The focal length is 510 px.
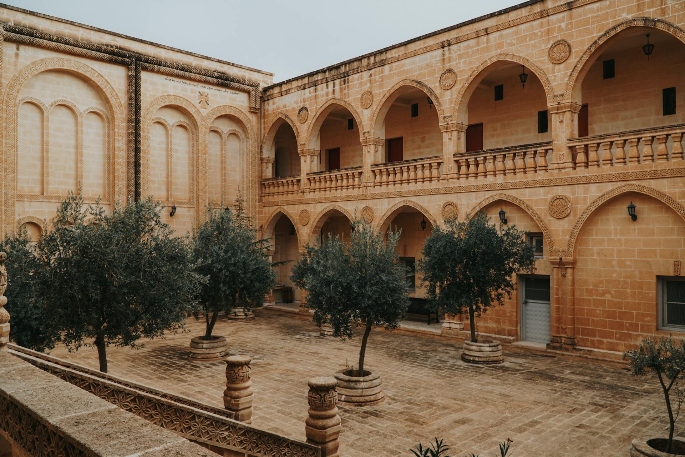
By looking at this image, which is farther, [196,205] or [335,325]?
[196,205]

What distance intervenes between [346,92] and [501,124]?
5152 millimetres

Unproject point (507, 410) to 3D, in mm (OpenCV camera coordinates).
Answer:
(2597, 2867, 8031)

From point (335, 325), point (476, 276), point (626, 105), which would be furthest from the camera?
point (626, 105)

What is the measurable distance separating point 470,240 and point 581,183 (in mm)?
3167

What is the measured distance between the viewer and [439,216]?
14.6 m

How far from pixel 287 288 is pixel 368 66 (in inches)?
386

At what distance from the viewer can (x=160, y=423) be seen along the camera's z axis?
15.8 feet

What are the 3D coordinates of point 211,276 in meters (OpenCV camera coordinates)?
(-2.98, 1.09, 11.64)

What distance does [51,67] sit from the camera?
15.1 metres

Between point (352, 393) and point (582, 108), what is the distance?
10401mm

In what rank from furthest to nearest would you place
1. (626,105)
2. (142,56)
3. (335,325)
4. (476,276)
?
(142,56), (626,105), (476,276), (335,325)

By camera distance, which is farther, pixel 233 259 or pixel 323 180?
pixel 323 180

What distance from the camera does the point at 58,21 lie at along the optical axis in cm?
1528

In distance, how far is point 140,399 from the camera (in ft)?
15.5

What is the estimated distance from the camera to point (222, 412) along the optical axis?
19.2 ft

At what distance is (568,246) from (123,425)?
11.6m

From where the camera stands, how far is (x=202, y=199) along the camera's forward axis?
18.5 metres

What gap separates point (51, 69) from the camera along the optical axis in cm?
1517

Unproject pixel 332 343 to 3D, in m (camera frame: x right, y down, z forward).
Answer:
(-0.27, 3.03, 13.45)

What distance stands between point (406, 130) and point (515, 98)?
4.24 meters

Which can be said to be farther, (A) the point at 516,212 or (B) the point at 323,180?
(B) the point at 323,180

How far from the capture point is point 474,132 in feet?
53.8
